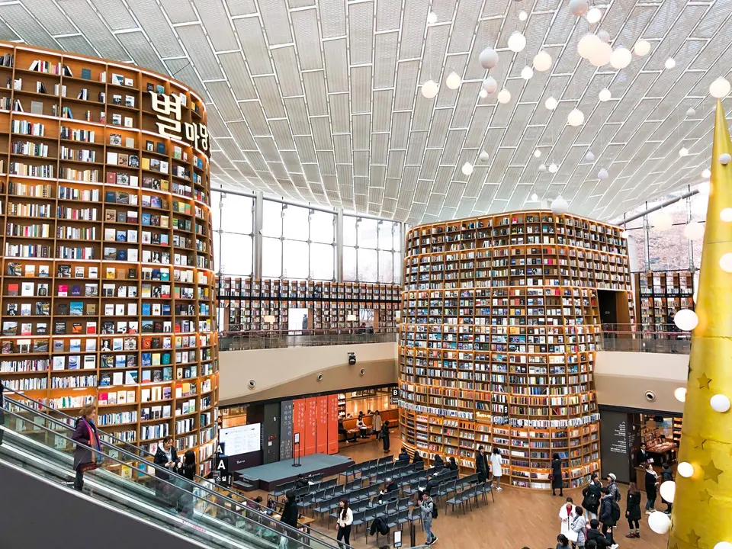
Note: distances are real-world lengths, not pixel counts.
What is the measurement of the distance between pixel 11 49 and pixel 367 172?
9.25m

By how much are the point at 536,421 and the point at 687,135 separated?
7.26 m

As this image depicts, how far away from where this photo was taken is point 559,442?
39.9 feet

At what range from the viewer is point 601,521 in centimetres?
823

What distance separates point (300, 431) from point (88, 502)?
412 inches

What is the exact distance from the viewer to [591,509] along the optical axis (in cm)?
884

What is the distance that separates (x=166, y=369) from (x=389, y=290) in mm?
17806

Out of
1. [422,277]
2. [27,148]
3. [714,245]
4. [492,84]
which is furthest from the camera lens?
[422,277]

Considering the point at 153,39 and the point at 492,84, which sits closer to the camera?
the point at 492,84

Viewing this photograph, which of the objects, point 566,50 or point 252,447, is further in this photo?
point 252,447

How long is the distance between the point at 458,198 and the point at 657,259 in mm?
9225

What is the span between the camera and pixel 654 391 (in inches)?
470

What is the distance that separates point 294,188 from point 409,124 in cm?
810

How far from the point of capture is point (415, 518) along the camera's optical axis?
949 cm

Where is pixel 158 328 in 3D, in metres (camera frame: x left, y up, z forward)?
(2.91, -0.75, 7.37)

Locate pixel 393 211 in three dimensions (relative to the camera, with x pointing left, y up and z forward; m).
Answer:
(-1.12, 2.52, 21.06)

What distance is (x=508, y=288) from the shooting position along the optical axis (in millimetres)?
12820

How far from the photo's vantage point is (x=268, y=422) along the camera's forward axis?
13320 mm

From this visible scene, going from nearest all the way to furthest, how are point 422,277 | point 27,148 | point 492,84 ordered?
point 492,84, point 27,148, point 422,277

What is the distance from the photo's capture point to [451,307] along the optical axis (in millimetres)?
13750

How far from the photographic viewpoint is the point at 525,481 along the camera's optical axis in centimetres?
1214

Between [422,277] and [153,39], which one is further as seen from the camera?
[422,277]

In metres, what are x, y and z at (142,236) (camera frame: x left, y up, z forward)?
(3.05, 0.51, 7.16)
